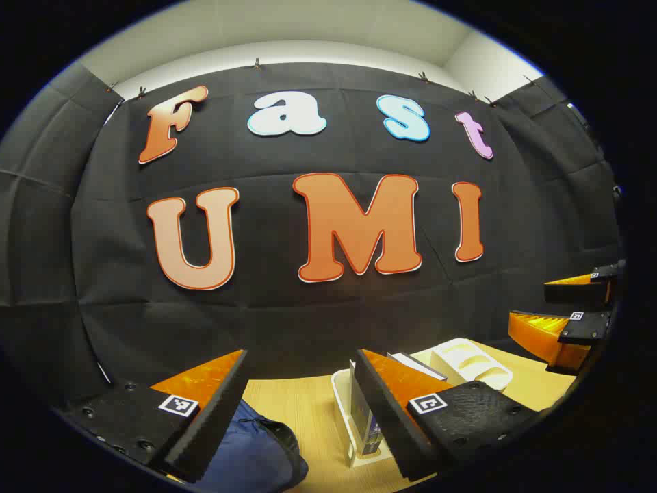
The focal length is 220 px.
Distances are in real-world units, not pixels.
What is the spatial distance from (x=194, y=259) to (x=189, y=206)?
6.99 inches

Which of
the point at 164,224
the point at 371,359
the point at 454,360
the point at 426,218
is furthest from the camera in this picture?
the point at 426,218

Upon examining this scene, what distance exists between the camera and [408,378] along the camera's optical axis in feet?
0.30

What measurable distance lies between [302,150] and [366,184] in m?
0.21

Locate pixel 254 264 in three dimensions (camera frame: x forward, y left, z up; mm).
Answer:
(555, 194, -55)

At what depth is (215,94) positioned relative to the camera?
53.7 centimetres

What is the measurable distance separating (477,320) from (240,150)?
1098 millimetres

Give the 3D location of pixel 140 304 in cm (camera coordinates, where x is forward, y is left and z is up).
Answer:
(50.0, 61.2, -21.8)

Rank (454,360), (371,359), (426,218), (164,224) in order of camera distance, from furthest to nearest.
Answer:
(426,218) > (164,224) > (454,360) > (371,359)

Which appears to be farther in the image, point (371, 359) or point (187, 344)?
point (187, 344)

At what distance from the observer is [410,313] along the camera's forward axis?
630 mm

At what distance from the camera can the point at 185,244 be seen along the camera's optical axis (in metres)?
0.53

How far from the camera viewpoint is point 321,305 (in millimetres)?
591

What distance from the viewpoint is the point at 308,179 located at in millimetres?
568

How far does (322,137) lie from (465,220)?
57.3cm

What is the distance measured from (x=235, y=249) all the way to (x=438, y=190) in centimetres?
67.1

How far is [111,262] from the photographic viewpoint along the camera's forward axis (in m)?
0.43

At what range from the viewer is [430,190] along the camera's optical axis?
645 mm

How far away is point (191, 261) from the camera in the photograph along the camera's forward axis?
533 mm

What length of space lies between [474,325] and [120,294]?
131.5cm

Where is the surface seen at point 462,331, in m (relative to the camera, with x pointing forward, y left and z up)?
(0.682, -0.540, -0.366)

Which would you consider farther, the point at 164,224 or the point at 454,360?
the point at 164,224

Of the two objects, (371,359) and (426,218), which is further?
(426,218)
